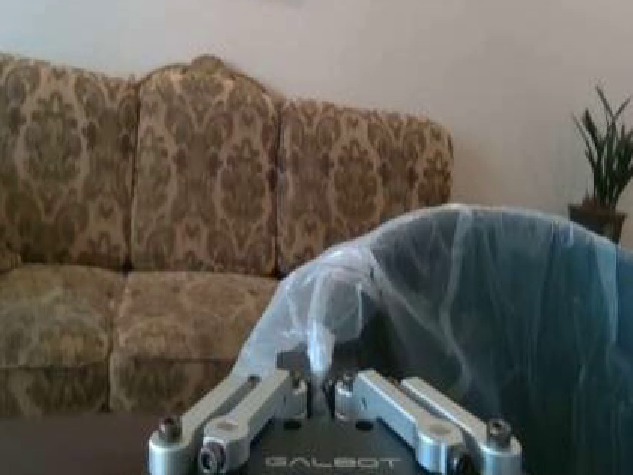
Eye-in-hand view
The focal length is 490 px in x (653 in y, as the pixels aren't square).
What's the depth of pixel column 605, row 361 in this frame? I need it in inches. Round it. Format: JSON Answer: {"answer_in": 12}
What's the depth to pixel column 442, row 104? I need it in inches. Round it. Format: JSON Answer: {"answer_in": 94}
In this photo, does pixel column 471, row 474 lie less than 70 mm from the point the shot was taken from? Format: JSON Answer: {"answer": false}
